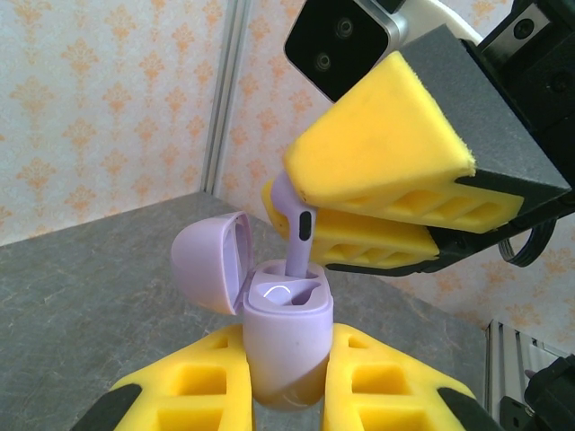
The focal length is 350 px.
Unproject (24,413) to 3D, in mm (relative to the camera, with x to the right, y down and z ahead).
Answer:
(-248, 189, 337)

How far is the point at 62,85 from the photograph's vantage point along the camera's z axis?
556 mm

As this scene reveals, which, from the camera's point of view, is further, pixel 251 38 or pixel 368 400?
pixel 251 38

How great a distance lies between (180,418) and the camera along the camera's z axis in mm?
61

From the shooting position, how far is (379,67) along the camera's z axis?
0.270 ft

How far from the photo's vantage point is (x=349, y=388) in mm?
67

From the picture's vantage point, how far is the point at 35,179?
1.883 ft

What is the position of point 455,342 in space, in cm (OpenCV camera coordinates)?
(29.4, 21.5, 59.6)

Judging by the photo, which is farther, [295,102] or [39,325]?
[295,102]

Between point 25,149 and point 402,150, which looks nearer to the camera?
point 402,150

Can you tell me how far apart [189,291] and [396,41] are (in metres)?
0.128

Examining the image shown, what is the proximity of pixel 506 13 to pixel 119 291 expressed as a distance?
2.455 feet

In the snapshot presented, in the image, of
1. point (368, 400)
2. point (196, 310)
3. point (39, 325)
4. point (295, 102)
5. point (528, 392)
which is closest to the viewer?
point (368, 400)

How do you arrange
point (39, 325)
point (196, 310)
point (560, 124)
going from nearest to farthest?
point (560, 124)
point (39, 325)
point (196, 310)

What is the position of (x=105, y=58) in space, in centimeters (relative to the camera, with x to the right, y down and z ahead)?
(-30.2, -26.8, 59.6)

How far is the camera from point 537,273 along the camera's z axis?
63.1cm

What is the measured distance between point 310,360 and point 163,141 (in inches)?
30.66

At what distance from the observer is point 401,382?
0.235 ft

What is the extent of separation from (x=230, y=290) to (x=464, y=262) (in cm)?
71.1

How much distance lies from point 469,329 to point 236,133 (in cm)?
66.3

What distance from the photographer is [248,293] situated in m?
0.081

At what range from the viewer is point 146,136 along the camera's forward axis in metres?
0.734

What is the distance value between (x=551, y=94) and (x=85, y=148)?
26.95 inches
